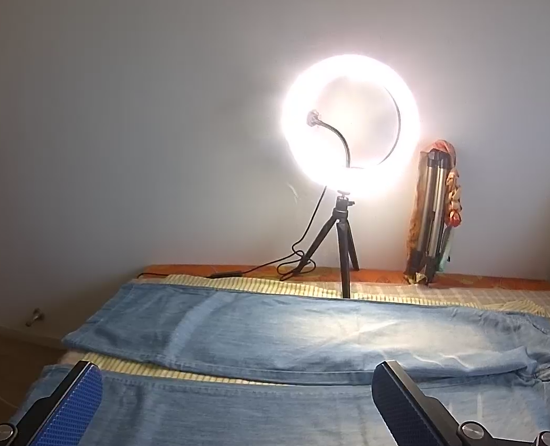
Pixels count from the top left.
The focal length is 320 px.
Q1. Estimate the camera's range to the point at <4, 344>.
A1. 86.2 centimetres

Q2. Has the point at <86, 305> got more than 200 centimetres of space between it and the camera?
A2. no

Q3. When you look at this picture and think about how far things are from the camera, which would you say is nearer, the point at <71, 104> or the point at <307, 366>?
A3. the point at <307, 366>

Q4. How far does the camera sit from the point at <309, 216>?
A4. 70.3 centimetres

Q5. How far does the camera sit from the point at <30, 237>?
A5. 76.4 centimetres

